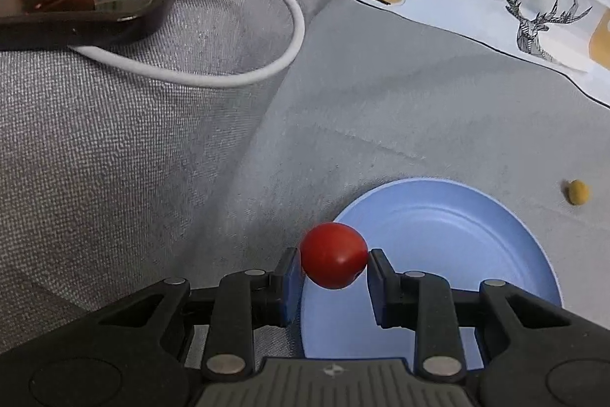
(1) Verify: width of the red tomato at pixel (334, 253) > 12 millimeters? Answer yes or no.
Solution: yes
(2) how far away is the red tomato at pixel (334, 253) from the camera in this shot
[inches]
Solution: 5.5 inches
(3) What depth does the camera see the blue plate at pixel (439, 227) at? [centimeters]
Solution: 25.9 centimeters
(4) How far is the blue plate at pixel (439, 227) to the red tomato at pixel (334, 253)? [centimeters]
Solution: 14.2 centimeters
